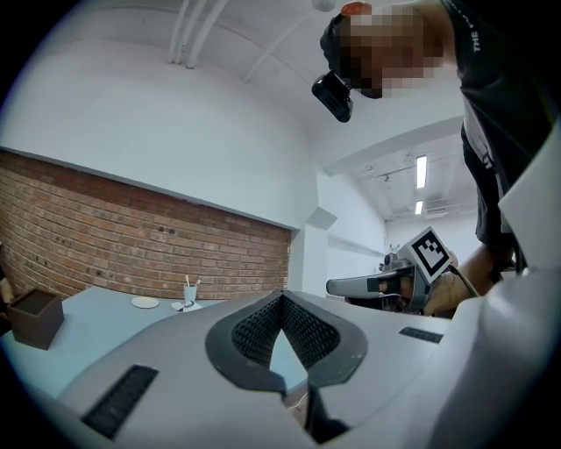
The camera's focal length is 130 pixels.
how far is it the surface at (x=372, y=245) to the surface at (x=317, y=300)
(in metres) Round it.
Somewhere around 3.8 metres.
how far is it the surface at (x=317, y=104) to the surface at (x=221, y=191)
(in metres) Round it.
Somewhere around 1.9 metres.
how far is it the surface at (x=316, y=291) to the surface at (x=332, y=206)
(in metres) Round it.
Somewhere around 0.9 metres.
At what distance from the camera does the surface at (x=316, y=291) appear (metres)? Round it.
1.2 metres.
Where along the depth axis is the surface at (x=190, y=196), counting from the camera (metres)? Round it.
The depth is 0.7 metres.
